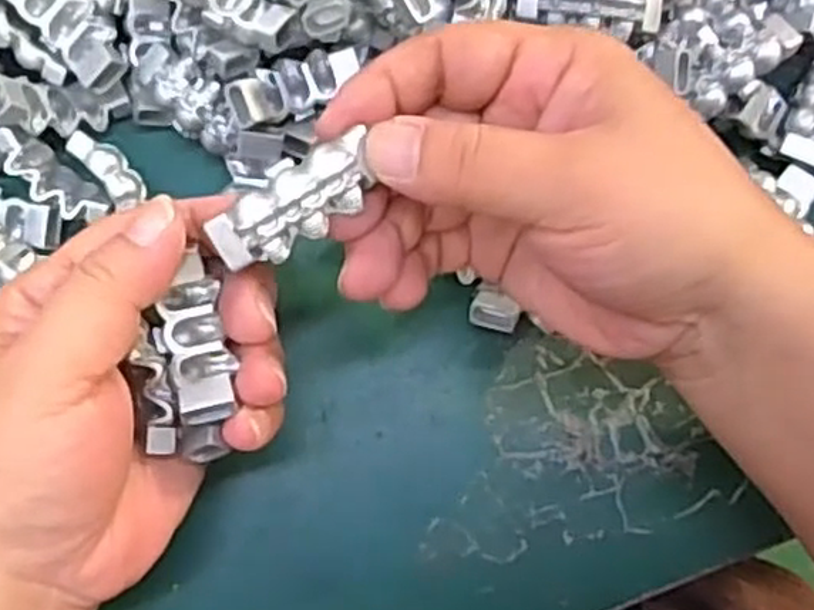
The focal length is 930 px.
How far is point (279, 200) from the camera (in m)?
0.230
